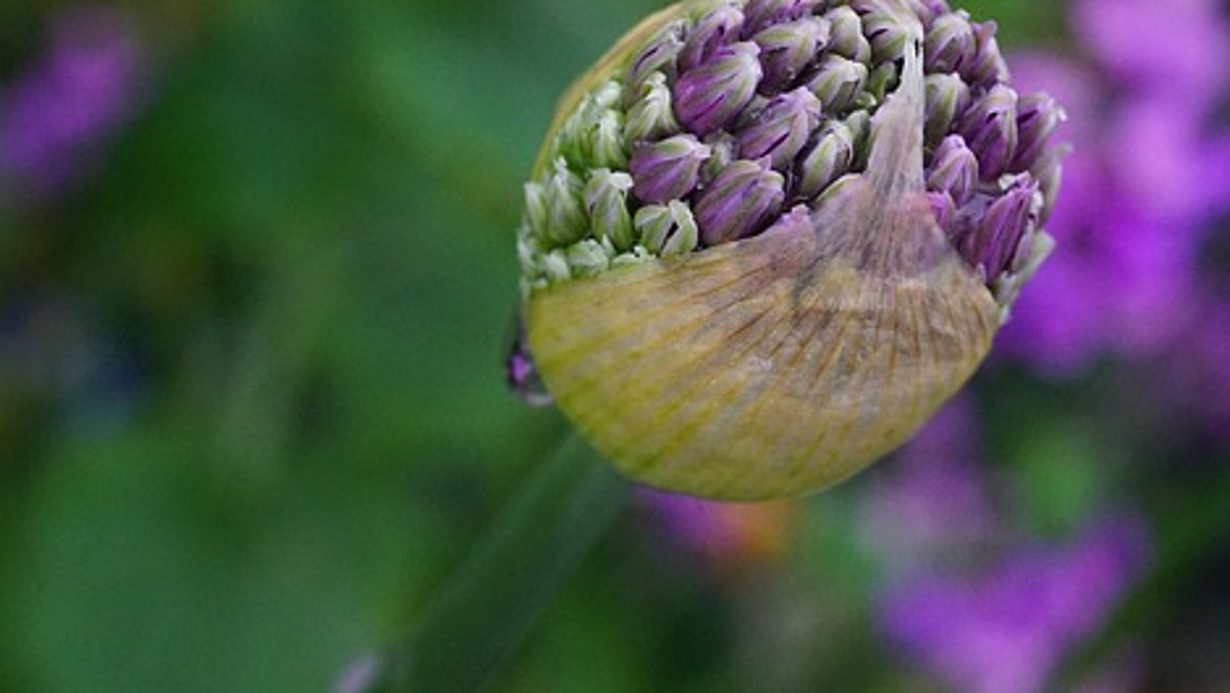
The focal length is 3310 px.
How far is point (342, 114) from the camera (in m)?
0.473
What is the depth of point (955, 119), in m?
0.230
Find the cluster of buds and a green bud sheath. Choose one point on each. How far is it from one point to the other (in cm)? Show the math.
Cluster of buds: pixel (782, 224), depth ~ 22.5 cm
Green bud sheath: pixel (777, 308), depth ~ 22.7 cm
Offset across the image ~ 0.6 cm
Depth offset = 22.7 - 22.5 = 0.2 cm
Distance = sqrt(offset across the image**2 + depth offset**2) = sqrt(0.6**2 + 0.2**2) = 0.6 cm
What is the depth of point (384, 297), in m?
0.486
